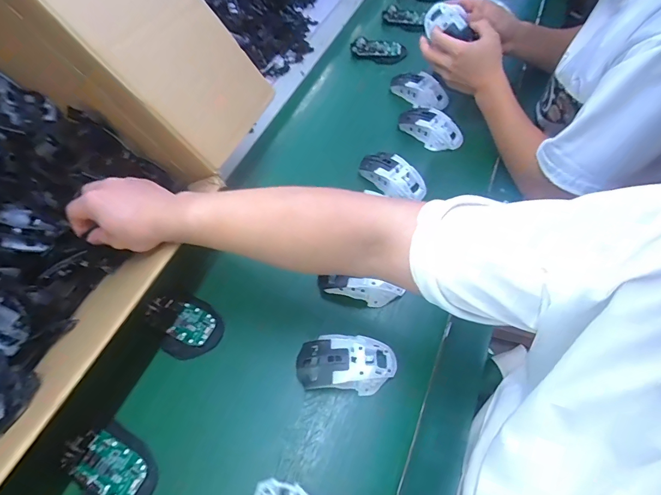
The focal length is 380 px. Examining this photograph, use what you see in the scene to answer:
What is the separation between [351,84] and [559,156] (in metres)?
0.450

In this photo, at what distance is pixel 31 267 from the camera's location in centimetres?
43.9

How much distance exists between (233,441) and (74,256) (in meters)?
0.326

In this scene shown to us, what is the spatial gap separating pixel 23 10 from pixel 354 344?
48.5 cm

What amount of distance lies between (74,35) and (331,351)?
16.57 inches

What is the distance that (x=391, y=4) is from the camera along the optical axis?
2.934ft

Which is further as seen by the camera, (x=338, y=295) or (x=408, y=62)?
(x=408, y=62)

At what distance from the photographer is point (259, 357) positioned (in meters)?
0.578

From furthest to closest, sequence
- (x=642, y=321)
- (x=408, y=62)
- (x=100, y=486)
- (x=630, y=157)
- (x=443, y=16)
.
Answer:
(x=408, y=62) → (x=443, y=16) → (x=630, y=157) → (x=100, y=486) → (x=642, y=321)

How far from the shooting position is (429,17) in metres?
0.659

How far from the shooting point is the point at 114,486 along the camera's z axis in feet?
1.316

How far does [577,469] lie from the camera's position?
0.812 feet

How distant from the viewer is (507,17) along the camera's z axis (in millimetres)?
650

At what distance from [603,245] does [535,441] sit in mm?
152

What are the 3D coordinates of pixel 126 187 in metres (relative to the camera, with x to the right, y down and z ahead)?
(-0.219, -0.064, 0.410)

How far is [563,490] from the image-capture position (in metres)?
0.251

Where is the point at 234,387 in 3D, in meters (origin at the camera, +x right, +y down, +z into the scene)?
(-0.143, 0.210, 0.569)

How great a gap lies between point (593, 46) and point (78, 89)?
0.656 metres

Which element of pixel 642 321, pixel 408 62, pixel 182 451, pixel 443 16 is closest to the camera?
pixel 642 321

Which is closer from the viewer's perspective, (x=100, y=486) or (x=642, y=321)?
(x=642, y=321)

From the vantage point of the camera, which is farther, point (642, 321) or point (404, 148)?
point (404, 148)

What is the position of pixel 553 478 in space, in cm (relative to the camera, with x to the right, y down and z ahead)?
(15.2, 15.8, 26.0)

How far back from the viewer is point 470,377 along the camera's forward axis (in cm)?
47.6
